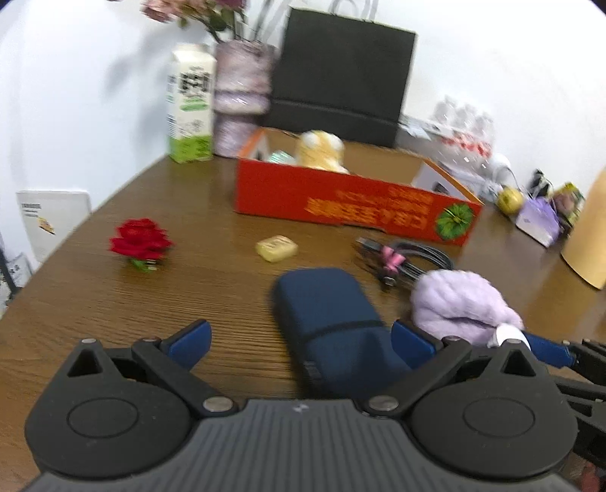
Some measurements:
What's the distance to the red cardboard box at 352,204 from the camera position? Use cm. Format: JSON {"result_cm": 32.6}
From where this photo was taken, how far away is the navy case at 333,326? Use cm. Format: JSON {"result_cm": 17.7}
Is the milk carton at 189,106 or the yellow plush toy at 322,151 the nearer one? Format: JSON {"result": "yellow plush toy"}
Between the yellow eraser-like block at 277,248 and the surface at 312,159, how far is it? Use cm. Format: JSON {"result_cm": 14.3}
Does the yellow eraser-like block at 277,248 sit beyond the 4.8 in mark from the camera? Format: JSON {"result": true}
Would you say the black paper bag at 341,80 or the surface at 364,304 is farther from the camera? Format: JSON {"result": "black paper bag at 341,80"}
